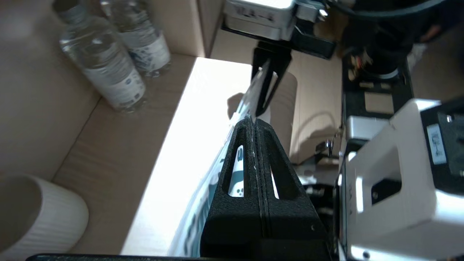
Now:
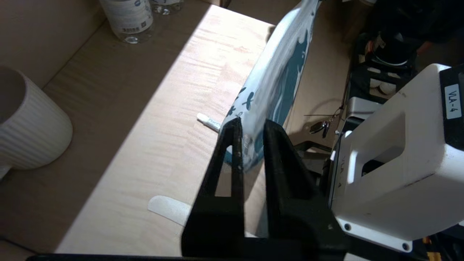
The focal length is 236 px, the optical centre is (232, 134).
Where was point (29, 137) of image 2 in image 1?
[50, 235]
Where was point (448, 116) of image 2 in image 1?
[434, 161]
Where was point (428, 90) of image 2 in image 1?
[413, 128]
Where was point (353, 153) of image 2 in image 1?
[359, 178]
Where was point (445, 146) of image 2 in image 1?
[436, 193]
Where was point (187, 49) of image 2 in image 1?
[180, 107]
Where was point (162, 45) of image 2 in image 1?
[157, 109]
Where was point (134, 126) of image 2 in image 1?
[143, 196]
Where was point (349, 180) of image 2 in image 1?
[359, 208]
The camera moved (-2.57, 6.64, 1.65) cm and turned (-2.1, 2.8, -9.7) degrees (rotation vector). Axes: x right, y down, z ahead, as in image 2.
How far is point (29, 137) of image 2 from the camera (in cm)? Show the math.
Same point in image 1: (50, 235)
Lens distortion: small
With the camera's turn undone = (50, 235) rotated by (2.1, -2.8, 9.7) degrees = (19, 195)
Parallax in y = 195 - 137 = 58 px
Pixels from centre = 195 - 134 = 61 px
Depth = (focal length × move down - pixels from centre × move ahead) / parallax = (236 × 6.64 - 61 × 1.65) / 58 = (1567.04 - 100.65) / 58 = 1466.39 / 58 = 25.3 cm
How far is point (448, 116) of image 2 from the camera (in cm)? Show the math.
Same point in image 1: (434, 161)
Lens distortion: small
With the camera's turn undone = (434, 161) rotated by (2.1, -2.8, 9.7) degrees = (407, 183)
Parallax in y = 183 - 116 = 67 px
Pixels from centre = 183 - 134 = 49 px
Depth = (focal length × move down - pixels from centre × move ahead) / parallax = (236 × 6.64 - 49 × 1.65) / 67 = (1567.04 - 80.85) / 67 = 1486.19 / 67 = 22.2 cm
